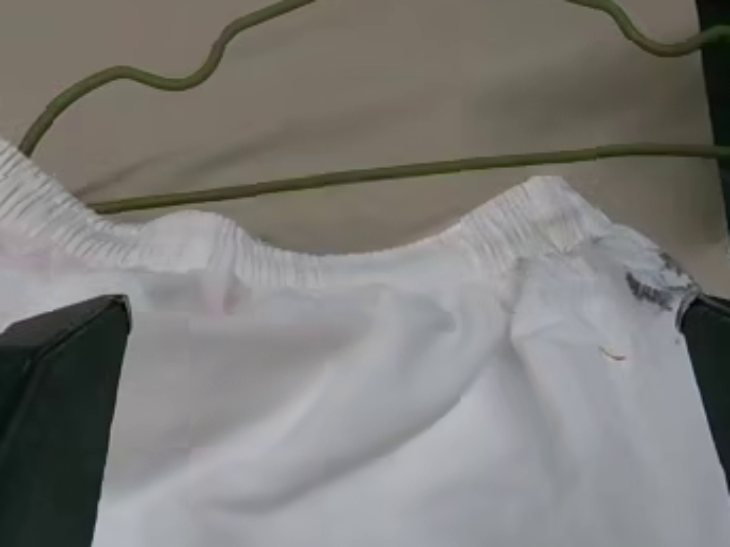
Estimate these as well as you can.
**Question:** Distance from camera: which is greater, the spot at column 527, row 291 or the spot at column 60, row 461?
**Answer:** the spot at column 527, row 291

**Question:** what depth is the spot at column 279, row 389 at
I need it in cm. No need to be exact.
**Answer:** 23 cm

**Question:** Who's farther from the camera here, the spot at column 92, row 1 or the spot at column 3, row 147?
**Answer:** the spot at column 92, row 1

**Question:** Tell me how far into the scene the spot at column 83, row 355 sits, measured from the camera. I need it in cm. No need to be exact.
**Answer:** 9 cm

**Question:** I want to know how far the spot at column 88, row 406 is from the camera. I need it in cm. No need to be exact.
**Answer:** 9 cm

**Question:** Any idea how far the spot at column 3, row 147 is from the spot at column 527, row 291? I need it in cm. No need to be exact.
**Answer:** 17 cm

